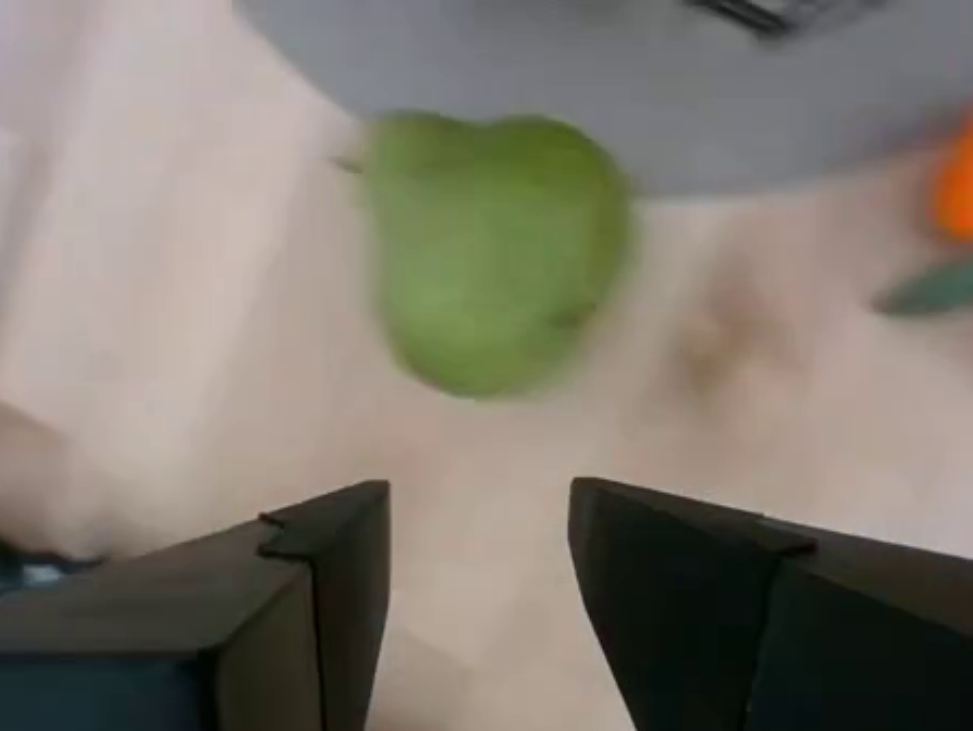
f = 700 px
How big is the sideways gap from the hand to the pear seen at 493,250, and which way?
right: 0.4 inches
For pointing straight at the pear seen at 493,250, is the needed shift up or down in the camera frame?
up
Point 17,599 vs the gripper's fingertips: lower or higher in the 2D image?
lower
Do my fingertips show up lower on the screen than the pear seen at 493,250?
yes
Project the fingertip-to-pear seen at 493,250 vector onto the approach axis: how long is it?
3.7 inches
